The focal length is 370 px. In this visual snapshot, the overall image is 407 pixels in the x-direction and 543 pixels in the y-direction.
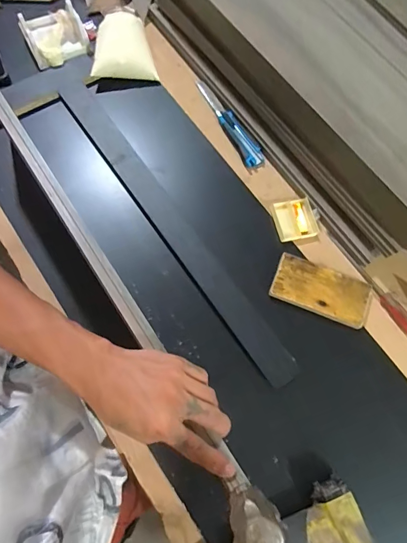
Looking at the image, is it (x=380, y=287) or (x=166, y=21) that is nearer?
(x=380, y=287)

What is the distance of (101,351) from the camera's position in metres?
0.350

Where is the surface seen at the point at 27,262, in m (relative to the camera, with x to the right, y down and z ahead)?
(-0.305, -0.016, 0.645)

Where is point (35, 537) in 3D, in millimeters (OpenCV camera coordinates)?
(-136, 215, 302)

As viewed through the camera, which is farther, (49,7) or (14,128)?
(49,7)

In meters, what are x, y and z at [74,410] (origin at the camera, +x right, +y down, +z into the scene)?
(-0.148, 0.160, 0.429)

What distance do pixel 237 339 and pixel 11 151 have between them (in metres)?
0.505

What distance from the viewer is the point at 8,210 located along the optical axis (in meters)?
0.661

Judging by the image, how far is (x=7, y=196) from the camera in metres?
0.654

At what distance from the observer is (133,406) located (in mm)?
321

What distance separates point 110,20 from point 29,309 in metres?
0.614

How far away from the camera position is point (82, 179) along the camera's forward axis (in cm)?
68.8

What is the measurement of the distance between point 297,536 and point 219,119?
2.209 ft

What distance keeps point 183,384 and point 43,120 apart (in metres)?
0.586

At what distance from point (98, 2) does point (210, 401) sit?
836 millimetres

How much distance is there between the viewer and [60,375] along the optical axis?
33.6 cm

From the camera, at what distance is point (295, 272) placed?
1.982 feet

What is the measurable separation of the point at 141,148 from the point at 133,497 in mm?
575

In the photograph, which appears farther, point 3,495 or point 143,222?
point 143,222

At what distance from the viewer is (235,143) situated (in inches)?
27.53

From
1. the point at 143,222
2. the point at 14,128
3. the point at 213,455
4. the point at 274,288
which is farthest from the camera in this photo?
the point at 143,222

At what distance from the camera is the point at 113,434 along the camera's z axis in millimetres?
532

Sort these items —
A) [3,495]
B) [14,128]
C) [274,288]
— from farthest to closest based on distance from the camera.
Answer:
[274,288]
[14,128]
[3,495]
